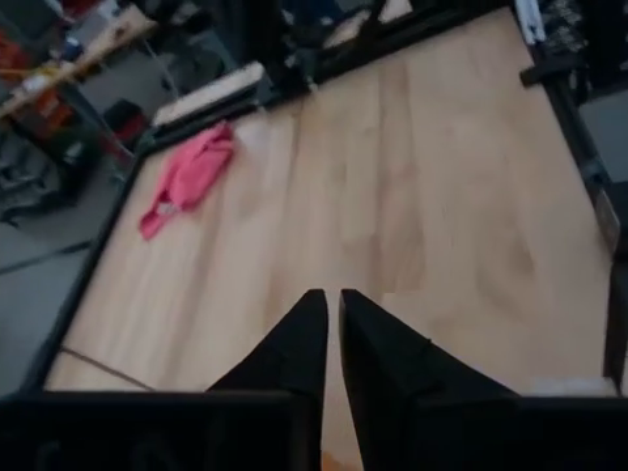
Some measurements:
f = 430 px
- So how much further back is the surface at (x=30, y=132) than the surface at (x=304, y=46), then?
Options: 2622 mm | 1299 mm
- 2622 mm
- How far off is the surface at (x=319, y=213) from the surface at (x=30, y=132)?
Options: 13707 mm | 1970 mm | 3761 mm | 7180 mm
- 3761 mm
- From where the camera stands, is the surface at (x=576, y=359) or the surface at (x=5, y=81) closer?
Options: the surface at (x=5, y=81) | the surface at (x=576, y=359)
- the surface at (x=576, y=359)
